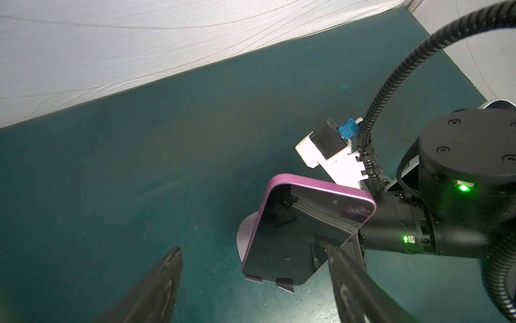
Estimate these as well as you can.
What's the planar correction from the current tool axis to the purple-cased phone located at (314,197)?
Right 1.5 in, up 0.4 in.

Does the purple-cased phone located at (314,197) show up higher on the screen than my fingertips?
Yes.

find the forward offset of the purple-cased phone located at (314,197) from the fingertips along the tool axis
1.3 in.

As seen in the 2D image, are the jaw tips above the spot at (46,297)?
Yes.

